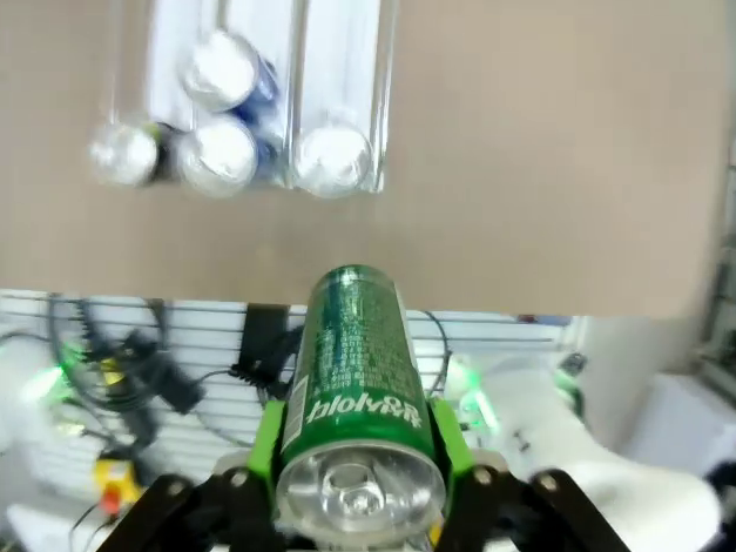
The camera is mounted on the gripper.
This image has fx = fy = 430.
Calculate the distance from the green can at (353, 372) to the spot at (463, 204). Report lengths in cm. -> 32.3 cm.
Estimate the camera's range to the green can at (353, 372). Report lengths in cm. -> 12.8 cm.
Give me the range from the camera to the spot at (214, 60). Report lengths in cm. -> 23.2 cm.
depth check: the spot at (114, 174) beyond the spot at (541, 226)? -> No.
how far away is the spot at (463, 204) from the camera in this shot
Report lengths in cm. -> 41.9 cm.
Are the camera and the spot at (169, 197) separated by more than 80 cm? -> No.
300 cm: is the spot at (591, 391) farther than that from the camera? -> No.
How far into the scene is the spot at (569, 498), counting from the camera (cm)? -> 8.6 cm.
